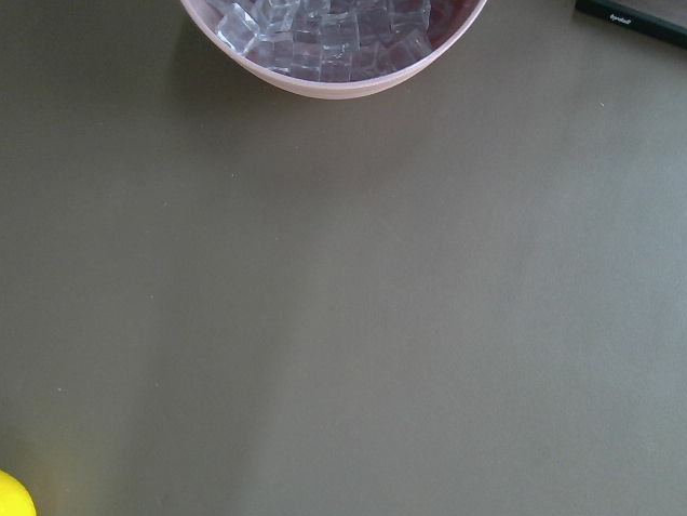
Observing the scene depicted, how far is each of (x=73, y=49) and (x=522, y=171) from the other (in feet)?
1.156

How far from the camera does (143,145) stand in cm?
37.6

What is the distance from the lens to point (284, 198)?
375 mm

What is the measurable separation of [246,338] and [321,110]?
180mm

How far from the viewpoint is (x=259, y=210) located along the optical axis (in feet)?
1.230

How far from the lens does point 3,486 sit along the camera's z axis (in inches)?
13.35

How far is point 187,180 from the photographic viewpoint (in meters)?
0.375

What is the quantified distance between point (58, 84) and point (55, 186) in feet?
0.254

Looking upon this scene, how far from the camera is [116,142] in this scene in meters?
0.376

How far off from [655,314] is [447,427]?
0.178 meters

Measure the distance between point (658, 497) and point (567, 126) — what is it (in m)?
0.286

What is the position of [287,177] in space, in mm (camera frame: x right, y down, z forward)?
(-42, -60, 376)

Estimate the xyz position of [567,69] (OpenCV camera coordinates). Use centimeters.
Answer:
(17.2, -14.4, 38.2)

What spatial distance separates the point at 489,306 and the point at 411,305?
59mm

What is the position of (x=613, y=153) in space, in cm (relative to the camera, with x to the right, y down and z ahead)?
(20.6, -8.0, 38.0)

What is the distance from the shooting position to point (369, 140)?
378 mm

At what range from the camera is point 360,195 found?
0.376 metres

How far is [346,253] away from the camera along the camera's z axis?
1.228 feet
